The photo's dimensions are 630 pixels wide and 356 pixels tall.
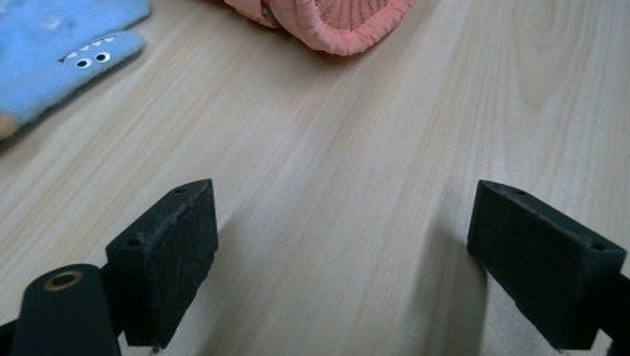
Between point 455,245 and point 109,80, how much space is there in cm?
14.9

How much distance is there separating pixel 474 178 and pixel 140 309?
4.20 inches

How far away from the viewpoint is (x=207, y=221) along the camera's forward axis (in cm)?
8.3

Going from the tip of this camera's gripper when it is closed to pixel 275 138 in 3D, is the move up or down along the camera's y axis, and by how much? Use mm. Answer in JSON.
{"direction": "up", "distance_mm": 21}

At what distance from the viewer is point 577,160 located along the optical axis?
0.381 ft

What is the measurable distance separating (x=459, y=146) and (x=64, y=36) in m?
0.169

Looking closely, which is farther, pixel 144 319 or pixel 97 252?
pixel 97 252

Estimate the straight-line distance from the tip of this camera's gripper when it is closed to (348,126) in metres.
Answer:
0.029

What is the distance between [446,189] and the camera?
11.1cm

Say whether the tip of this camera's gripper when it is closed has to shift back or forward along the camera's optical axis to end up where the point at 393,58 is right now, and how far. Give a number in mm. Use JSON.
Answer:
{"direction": "forward", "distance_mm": 29}

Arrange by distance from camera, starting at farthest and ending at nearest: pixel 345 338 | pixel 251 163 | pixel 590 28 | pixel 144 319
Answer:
pixel 590 28 > pixel 251 163 > pixel 345 338 > pixel 144 319

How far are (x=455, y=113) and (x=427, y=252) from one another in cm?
5.9

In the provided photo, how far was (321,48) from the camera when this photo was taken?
118 mm

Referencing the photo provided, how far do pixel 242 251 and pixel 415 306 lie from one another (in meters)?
0.054

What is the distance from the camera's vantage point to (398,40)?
0.147 metres

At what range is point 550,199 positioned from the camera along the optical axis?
0.358ft

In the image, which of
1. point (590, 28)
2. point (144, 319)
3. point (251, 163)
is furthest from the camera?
point (590, 28)

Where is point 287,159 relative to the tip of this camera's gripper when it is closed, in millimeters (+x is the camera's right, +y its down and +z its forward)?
(-20, -13, 4)

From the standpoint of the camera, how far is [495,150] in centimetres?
11.8

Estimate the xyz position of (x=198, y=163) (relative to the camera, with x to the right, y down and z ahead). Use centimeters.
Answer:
(-4.1, -0.5, 11.6)

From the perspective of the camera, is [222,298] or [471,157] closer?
[222,298]

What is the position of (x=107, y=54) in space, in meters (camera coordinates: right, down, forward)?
(-0.086, -0.052, 0.133)

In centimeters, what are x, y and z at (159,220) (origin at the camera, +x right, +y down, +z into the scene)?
(-3.2, 0.9, 6.6)

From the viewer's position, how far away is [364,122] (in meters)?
0.125

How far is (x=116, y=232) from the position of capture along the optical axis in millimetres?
103

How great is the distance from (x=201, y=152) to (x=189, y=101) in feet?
0.085

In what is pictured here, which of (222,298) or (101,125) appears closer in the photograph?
(222,298)
